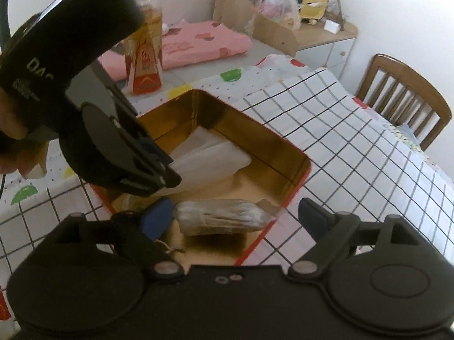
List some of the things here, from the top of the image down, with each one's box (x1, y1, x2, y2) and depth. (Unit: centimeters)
- small white box: [324, 19, 340, 34], 78.9 cm
- pink folded cloth: [163, 20, 253, 69], 50.7 cm
- wooden cabinet: [296, 38, 355, 79], 84.0 cm
- brown wooden chair: [356, 54, 452, 150], 88.5 cm
- gold box: [93, 89, 311, 269], 29.2 cm
- clear plastic bag: [174, 199, 278, 236], 18.8 cm

